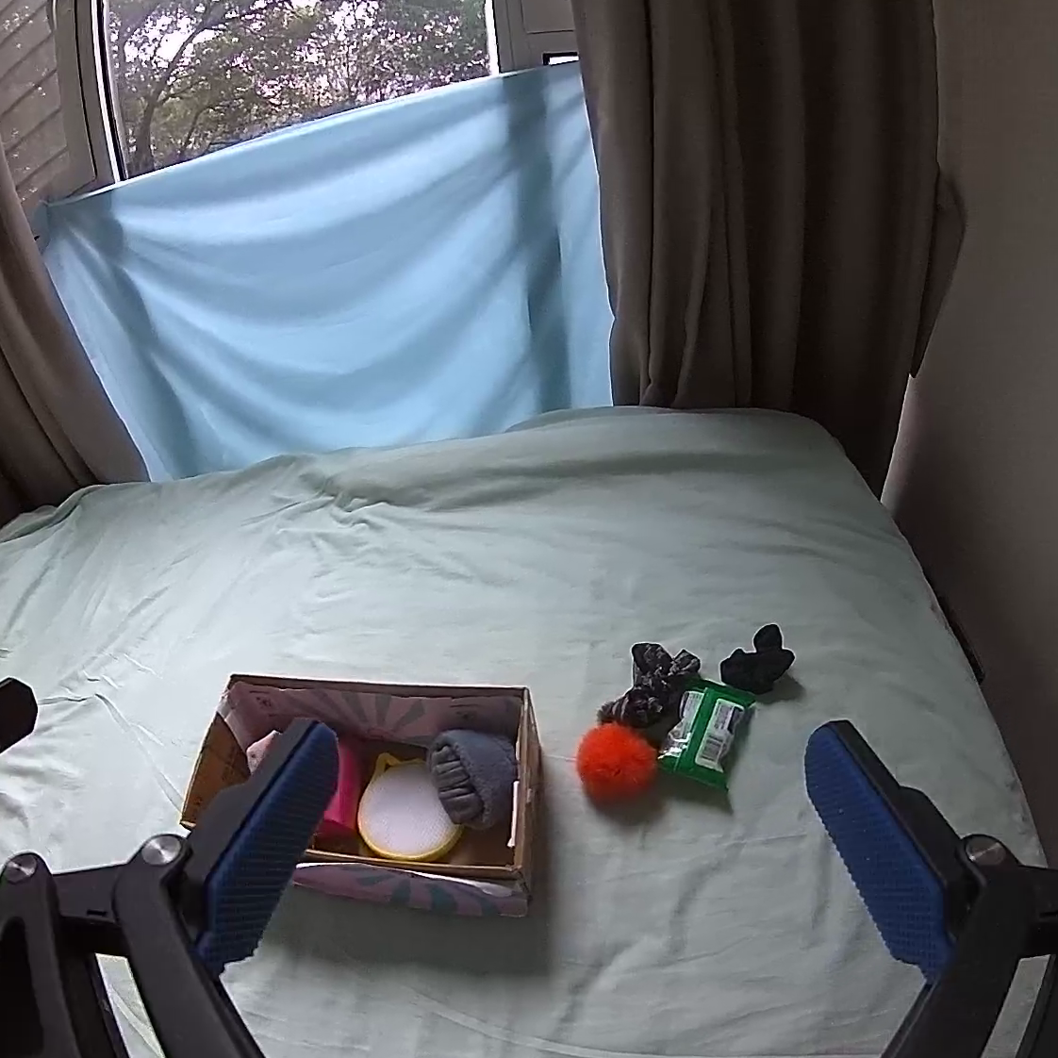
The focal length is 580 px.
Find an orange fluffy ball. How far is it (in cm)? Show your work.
Position in the image: (615, 761)
Opposite edges: (576, 764), (655, 758)
Apparent size = sqrt((655 - 576)^2 + (764 - 758)^2) = 79 px
Actual size: about 7.0 cm
Depth = focal length * actual size / apparent size = 580 * 7.0 / 79 = 51.4 cm
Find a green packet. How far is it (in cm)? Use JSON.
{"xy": [699, 739], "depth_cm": 50.4}
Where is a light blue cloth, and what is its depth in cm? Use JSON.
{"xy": [385, 272], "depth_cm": 95.5}
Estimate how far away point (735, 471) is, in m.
0.80
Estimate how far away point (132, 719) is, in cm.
57.8
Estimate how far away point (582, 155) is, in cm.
82.8
